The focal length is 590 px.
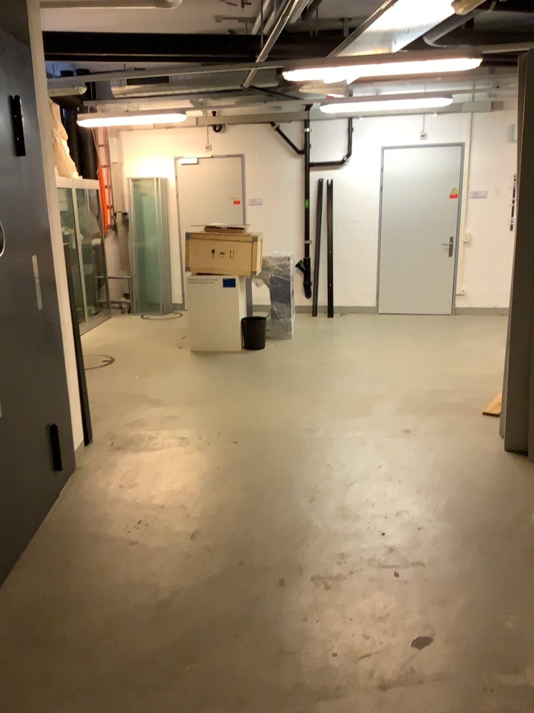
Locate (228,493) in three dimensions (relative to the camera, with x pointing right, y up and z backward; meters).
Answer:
(-0.22, -0.86, -3.53)

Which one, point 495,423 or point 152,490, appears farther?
point 495,423

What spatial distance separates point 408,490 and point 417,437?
32.1 inches

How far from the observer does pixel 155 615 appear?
8.16 feet

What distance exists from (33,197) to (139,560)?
74.6 inches

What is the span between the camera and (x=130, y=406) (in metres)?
4.88

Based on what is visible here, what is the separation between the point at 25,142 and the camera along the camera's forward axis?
2984 mm

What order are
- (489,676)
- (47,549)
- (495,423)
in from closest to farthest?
(489,676), (47,549), (495,423)

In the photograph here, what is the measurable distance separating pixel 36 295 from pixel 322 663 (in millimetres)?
2223

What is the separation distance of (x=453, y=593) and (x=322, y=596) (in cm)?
57

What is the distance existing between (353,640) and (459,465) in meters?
1.78

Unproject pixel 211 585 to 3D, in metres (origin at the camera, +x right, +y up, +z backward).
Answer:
(-0.25, -1.07, -2.68)

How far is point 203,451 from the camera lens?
13.5ft

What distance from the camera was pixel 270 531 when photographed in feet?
10.2

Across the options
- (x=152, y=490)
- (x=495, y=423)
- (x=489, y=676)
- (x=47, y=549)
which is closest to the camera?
(x=489, y=676)

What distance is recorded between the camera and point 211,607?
2.53 m

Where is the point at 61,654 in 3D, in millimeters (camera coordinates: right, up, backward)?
(-787, -1174, -2281)

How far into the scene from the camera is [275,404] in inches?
193

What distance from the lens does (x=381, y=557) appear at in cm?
287

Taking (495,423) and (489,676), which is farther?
(495,423)

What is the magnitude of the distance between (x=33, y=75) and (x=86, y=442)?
7.73 ft

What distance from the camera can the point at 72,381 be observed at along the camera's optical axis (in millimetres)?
3840

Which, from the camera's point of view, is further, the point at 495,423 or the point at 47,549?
the point at 495,423
